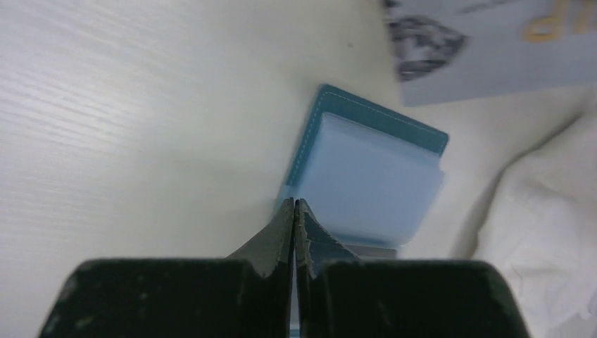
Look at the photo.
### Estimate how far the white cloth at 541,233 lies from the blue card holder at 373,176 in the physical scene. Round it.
7 in

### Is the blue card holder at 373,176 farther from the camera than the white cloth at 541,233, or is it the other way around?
The white cloth

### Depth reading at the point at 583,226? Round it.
10 in

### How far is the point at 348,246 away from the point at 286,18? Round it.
5 in

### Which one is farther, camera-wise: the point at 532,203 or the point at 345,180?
The point at 532,203

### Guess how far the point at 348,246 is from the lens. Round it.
7 in

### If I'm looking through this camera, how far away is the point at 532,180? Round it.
9 in

